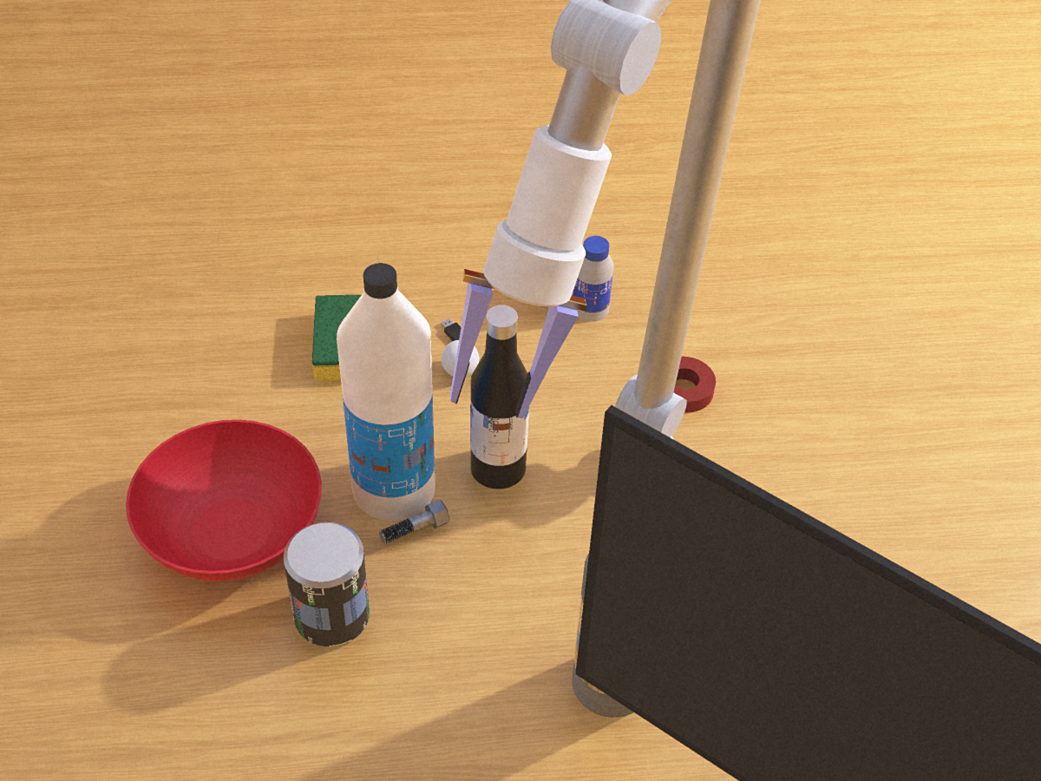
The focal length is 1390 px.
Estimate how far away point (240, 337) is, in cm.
161.4
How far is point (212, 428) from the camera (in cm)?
144.5
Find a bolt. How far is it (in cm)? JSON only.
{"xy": [417, 521], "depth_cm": 142.1}
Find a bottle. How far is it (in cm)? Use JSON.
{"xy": [388, 399], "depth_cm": 130.2}
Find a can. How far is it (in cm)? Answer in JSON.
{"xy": [327, 583], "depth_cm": 126.2}
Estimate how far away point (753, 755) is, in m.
1.090
